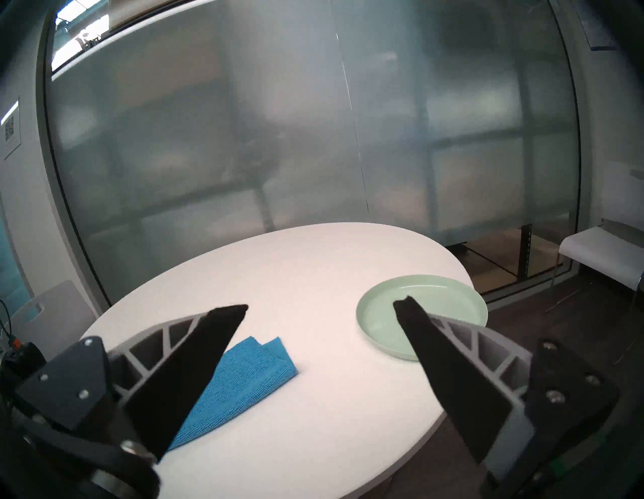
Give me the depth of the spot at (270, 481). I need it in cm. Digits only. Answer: 18.6
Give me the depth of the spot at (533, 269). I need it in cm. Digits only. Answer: 141.3
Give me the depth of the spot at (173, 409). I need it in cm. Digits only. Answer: 6.4
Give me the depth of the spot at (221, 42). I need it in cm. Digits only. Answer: 82.1
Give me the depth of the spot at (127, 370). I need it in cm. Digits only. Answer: 6.0
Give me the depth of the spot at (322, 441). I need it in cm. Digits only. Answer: 21.8
